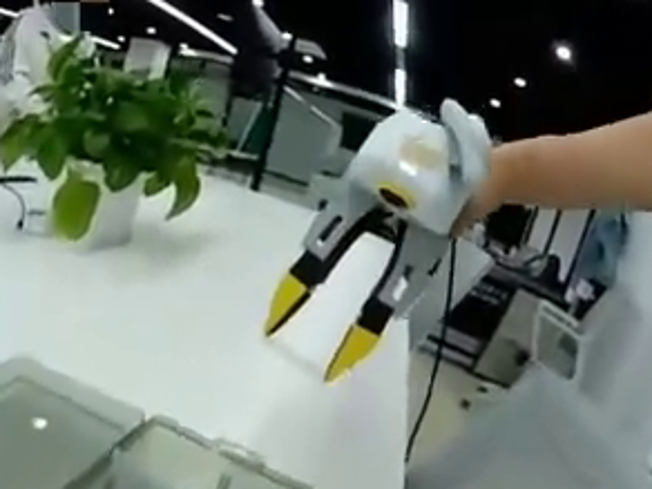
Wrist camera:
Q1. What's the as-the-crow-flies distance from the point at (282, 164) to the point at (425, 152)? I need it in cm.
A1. 578.7 cm

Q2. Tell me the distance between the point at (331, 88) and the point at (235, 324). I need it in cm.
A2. 544.3 cm

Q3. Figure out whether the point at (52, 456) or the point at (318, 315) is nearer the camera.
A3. the point at (52, 456)

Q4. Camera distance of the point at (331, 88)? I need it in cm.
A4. 561.7 cm

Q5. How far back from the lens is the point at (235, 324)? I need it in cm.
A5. 56.8 cm

